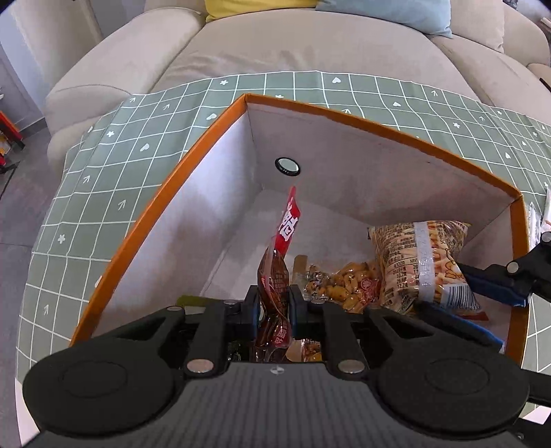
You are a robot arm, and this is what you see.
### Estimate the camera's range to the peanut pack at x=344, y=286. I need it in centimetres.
about 18.6 centimetres

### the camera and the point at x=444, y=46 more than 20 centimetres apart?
yes

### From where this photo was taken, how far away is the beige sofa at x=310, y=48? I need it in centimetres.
about 41.5 centimetres

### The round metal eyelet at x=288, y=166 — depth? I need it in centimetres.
about 21.8 centimetres

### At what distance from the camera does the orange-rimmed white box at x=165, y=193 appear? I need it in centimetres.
about 13.1 centimetres

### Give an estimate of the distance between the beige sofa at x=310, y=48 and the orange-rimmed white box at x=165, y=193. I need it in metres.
about 0.461 metres

